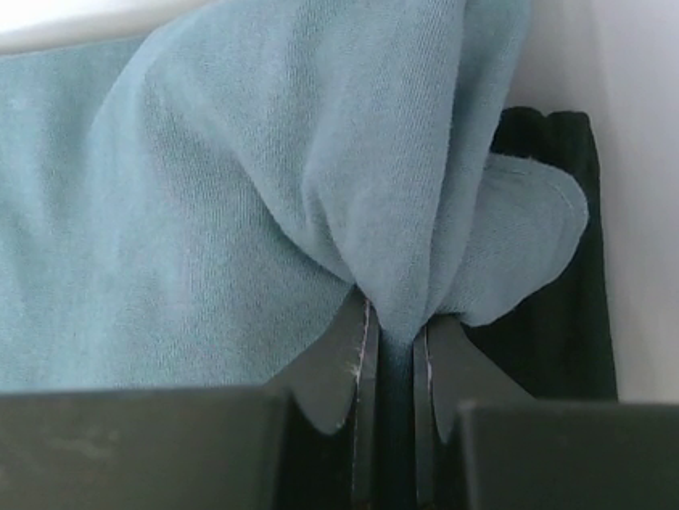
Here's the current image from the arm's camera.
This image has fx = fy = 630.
Distance of pixel (218, 301) from the lens? Report lengths in meters.
0.153
Which is the more distant of pixel (44, 174) and pixel (436, 386)?
pixel (44, 174)
Give me the range from the camera to pixel (73, 448). Report lengths in meters.
0.035
